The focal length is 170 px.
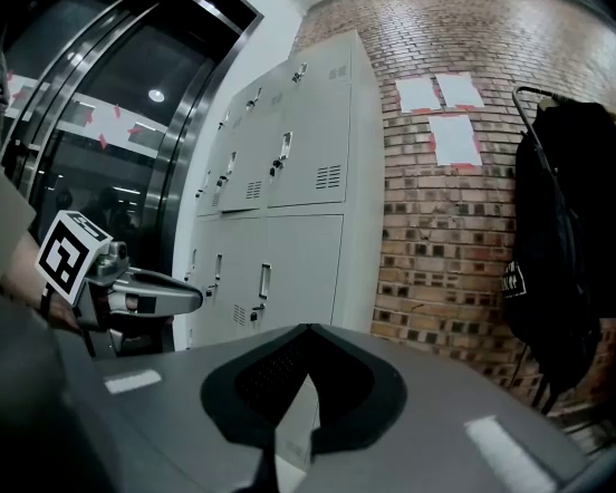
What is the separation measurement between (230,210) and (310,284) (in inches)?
17.78

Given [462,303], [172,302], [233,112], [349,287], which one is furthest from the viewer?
[233,112]

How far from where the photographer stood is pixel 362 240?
432 millimetres

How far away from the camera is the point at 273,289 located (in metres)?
0.479

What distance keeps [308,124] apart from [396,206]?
19.66 inches

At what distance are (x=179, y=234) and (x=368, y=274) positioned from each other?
99.4 cm

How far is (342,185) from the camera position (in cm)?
39.2

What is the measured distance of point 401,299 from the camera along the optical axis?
0.645 metres

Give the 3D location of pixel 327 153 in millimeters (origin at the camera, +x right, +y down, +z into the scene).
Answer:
(52, -255, 423)

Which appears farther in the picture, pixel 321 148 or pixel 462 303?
pixel 462 303

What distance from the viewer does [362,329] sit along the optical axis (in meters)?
0.564

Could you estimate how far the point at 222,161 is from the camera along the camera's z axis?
0.759 metres

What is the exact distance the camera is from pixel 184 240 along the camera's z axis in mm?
853

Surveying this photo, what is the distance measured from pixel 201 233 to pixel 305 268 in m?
0.670

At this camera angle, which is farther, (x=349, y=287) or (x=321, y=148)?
(x=321, y=148)

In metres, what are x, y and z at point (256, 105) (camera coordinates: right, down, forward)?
(-0.264, -0.701, 0.676)

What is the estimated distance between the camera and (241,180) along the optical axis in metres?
0.619

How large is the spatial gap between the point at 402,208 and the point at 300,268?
54.5 centimetres

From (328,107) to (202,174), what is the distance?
83.3cm

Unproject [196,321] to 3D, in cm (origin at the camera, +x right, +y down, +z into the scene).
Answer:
(-59.3, 40.1, 76.9)

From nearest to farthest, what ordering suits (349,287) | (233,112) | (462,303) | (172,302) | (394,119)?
1. (172,302)
2. (349,287)
3. (462,303)
4. (394,119)
5. (233,112)

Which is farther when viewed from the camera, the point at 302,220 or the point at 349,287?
the point at 302,220

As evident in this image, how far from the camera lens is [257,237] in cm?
54.3
